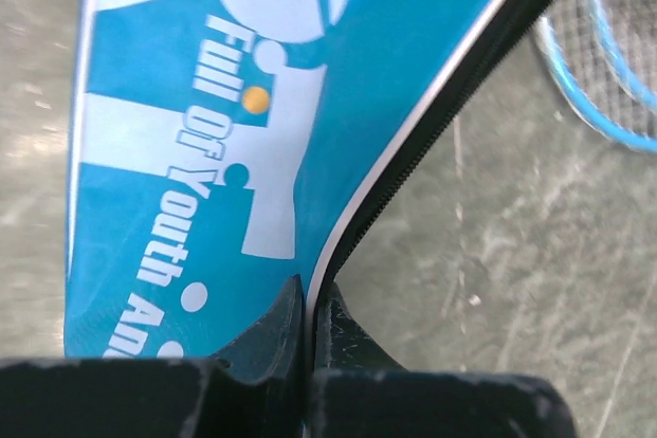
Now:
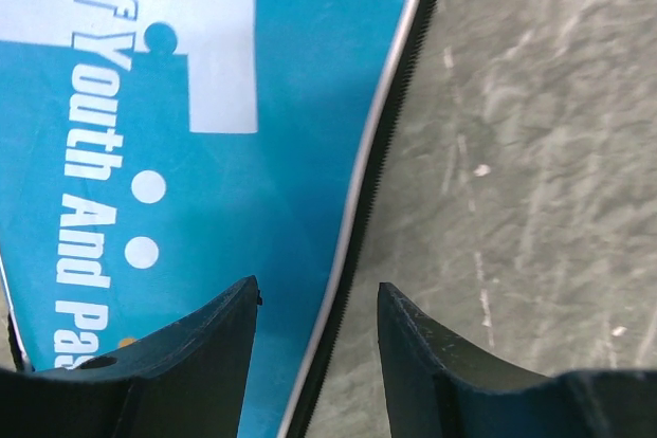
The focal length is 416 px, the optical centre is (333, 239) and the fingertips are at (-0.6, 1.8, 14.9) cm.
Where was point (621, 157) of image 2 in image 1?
[582, 298]
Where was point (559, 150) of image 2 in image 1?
[535, 289]
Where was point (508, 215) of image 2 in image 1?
[491, 337]
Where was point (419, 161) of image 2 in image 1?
[427, 289]
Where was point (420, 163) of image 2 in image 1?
[427, 291]
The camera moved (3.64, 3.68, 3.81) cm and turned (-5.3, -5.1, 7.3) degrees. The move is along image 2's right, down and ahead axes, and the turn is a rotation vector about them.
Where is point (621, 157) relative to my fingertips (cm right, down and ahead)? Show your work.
Same point in image 1: (582, 298)
Lens distortion: small
Corrected for the turn = (582, 298) rotated by (5.3, 5.1, -7.3) degrees = (637, 225)
Shift in y = 225 − 157 = 68 px
Pixels from centre = 225 − 239 = -14 px
Depth = (focal length × move down − pixels from centre × move ahead) / shift = (416 × 3.68 − (-14) × 3.81) / 68 = (1530.88 − (-53.34)) / 68 = 1584.22 / 68 = 23.3 cm
Right of the camera ≈ 16.4 cm
Down from the camera ≈ -4.7 cm
Offset = (right, down, depth) − fingertips = (16.4, -4.7, 23.3) − (-0.6, 1.8, 14.9) = (17.0, -6.5, 8.4) cm
Between the fingers? no
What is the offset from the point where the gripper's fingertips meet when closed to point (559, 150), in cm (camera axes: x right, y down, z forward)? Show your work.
Same point in image 1: (535, 289)
Lens distortion: small
Corrected for the turn = (535, 289) rotated by (5.3, 5.1, -7.3) degrees = (584, 222)
Shift in y = 222 − 150 = 72 px
Pixels from centre = 222 − 239 = -17 px
Depth = (focal length × move down − pixels from centre × move ahead) / shift = (416 × 3.68 − (-17) × 3.81) / 72 = (1530.88 − (-64.77)) / 72 = 1595.65 / 72 = 22.2 cm
Right of the camera = (x − centre x) × depth / focal length = (559 − 333) × 22.2 / 416 = 12.1 cm
Down from the camera = (y − centre y) × depth / focal length = (150 − 239) × 22.2 / 416 = -4.7 cm
Offset = (right, down, depth) − fingertips = (12.1, -4.7, 22.2) − (-0.6, 1.8, 14.9) = (12.7, -6.5, 7.3) cm
Between the fingers? no
